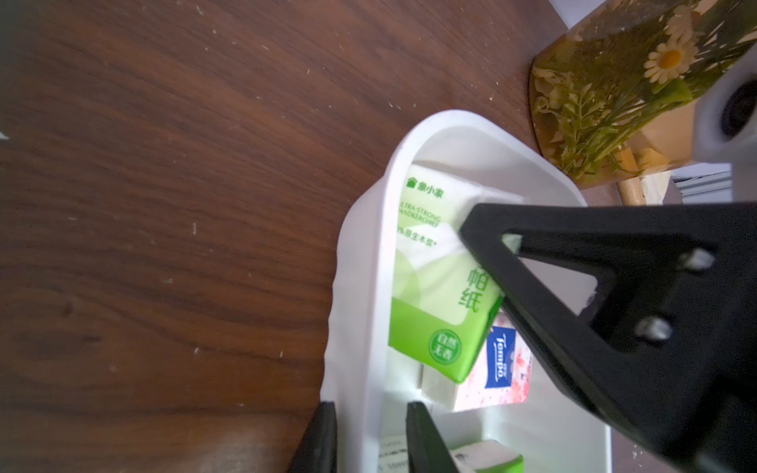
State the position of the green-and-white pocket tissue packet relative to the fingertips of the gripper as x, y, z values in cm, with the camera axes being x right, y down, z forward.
2.5, -3.8, 0.4

